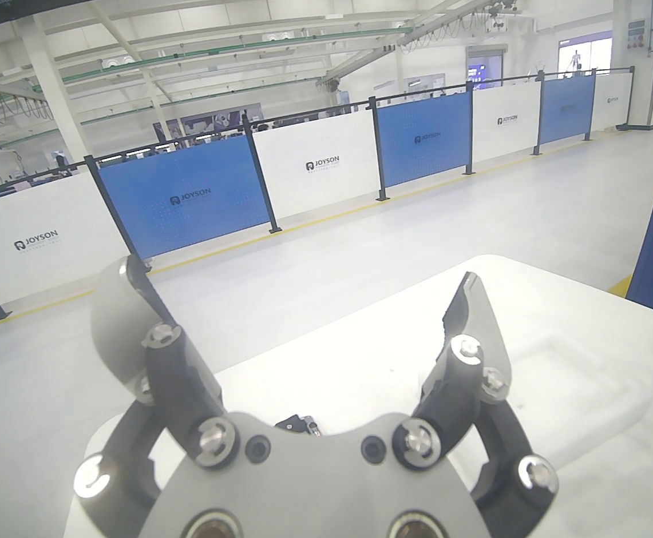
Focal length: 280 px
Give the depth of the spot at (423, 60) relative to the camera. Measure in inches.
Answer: 262.5
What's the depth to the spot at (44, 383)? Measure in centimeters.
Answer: 151.0
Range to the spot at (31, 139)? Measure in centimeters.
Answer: 570.3
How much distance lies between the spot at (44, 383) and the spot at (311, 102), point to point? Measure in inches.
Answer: 298.8
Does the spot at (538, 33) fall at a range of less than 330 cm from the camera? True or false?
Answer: False
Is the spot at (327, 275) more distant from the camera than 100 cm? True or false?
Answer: True
